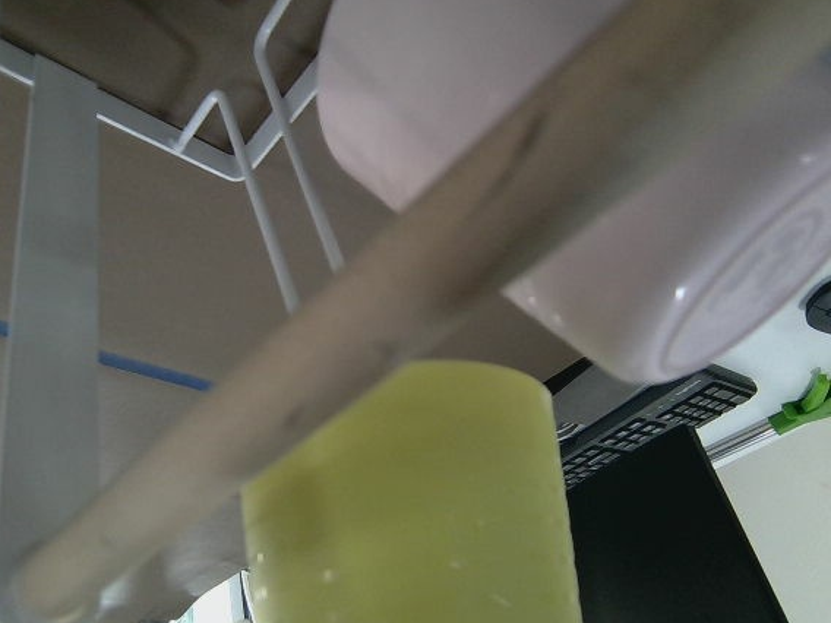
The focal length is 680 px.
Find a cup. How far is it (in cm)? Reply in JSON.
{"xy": [410, 533], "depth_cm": 12.0}
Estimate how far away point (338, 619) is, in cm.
12.2
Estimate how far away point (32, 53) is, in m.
0.21
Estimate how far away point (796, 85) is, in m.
0.09
